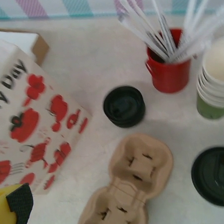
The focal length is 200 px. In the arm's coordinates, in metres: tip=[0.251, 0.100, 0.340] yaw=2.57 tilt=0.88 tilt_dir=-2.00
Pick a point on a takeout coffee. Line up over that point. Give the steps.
Takeout coffee: pixel (223, 173)
Where the gripper would land: (155, 201)
Offset right in the image ~ 0.105 m
Offset up in the image ~ 0.034 m
Image right, in the arm's axes = (cos(yaw), sin(yaw)) = (cos(2.57), sin(2.57)) = (-0.841, 0.541)
Image up, in the arm's axes = (-sin(yaw), cos(yaw)) = (-0.541, -0.841)
Move = offset right * image right + offset up * image up = 0.105 * (-0.841, 0.541) + 0.034 * (-0.541, -0.841) = (-0.107, 0.028) m
New position = tip + move = (0.251, 0.100) + (-0.107, 0.028) = (0.144, 0.128) m
Distance to move = sqrt((-0.107)**2 + 0.028**2) = 0.111 m
Already lined up (within 0.02 m)? 0.111 >= 0.02, so no
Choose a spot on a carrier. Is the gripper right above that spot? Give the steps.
Carrier: pixel (132, 179)
Where the gripper would land: (155, 201)
Offset right in the image ~ -0.037 m
Offset up in the image ~ 0.038 m
Image right, in the arm's axes = (cos(yaw), sin(yaw)) = (cos(2.57), sin(2.57)) = (-0.841, 0.541)
Image up, in the arm's axes = (-sin(yaw), cos(yaw)) = (-0.541, -0.841)
Move = offset right * image right + offset up * image up = -0.037 * (-0.841, 0.541) + 0.038 * (-0.541, -0.841) = (0.011, -0.052) m
New position = tip + move = (0.251, 0.100) + (0.011, -0.052) = (0.262, 0.048) m
Distance to move = sqrt(0.011**2 + (-0.052)**2) = 0.053 m
Lined up (within 0.02 m)? 0.053 >= 0.02, so no
